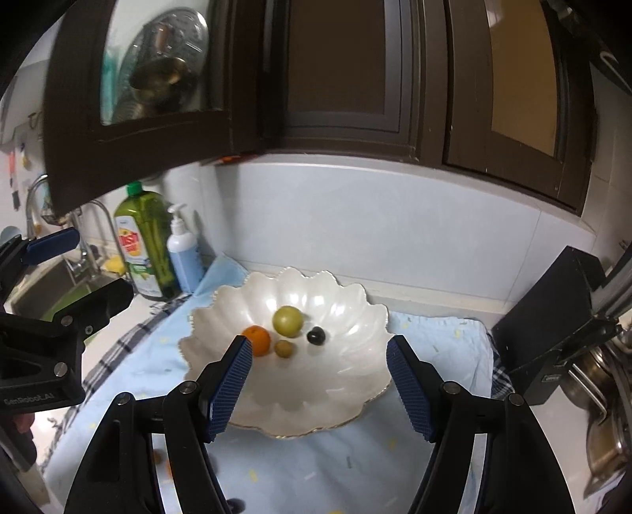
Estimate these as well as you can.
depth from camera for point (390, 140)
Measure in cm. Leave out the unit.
40.3
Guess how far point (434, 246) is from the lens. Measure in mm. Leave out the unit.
350
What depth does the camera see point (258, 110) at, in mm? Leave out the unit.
343
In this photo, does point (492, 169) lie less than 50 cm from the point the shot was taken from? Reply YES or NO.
YES.
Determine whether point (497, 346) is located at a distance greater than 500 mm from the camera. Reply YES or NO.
NO.
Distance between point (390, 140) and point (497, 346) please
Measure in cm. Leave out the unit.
42.5
